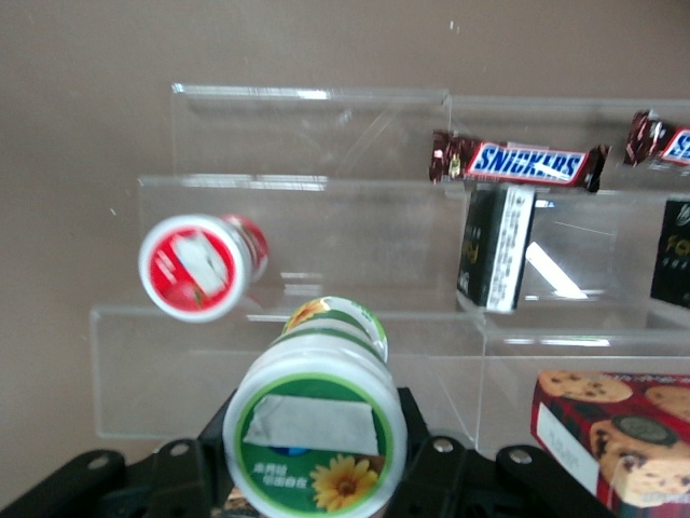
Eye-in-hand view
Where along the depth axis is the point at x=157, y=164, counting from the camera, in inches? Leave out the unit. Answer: 14.7
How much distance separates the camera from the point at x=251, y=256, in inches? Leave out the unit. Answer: 9.6
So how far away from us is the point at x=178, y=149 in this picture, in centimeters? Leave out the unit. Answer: 37.1
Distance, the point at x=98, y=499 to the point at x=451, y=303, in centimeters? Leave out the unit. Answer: 33.3
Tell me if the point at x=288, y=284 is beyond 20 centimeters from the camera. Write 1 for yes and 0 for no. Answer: 1
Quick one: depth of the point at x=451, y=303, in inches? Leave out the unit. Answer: 15.3
